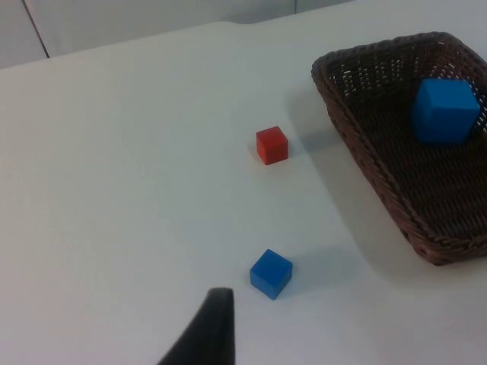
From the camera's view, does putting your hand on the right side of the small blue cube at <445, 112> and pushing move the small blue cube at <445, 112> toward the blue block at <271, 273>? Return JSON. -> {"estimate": "yes"}
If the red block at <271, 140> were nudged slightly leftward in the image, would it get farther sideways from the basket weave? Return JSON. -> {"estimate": "yes"}
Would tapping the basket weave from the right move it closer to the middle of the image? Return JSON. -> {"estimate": "yes"}
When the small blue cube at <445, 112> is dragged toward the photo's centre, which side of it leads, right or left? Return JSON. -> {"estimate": "left"}
